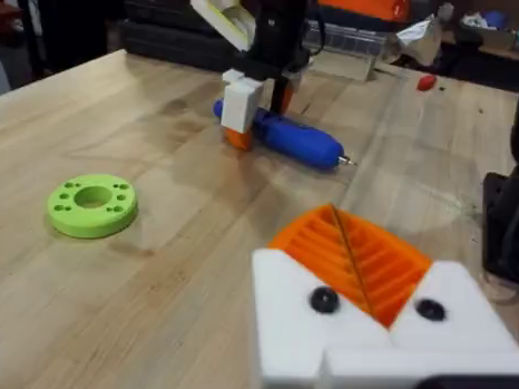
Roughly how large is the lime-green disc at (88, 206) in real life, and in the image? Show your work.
Actual span ≈ 8.8 cm
Endpoints: (47, 206), (137, 206)
Apparent span = 137 - 47 = 90 px
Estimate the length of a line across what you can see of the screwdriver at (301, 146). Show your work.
Actual span ≈ 4.5 cm
Endpoints: (297, 159), (309, 127)
Apparent span = sqrt((309 - 297)^2 + (159 - 127)^2) = 34 px
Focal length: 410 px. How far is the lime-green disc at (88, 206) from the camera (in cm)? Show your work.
Depth = focal length * actual span / apparent span = 410 * 8.8 / 90 = 40.1 cm
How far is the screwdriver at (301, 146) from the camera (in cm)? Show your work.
Depth = focal length * actual span / apparent span = 410 * 4.5 / 34 = 54.3 cm
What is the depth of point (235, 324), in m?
0.338
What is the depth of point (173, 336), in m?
0.325
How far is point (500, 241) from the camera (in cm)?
43.2
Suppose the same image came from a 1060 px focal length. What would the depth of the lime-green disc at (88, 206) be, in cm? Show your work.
Depth = focal length * actual span / apparent span = 1060 * 8.8 / 90 = 103.6 cm
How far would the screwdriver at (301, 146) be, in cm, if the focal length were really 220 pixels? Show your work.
Depth = focal length * actual span / apparent span = 220 * 4.5 / 34 = 29.1 cm
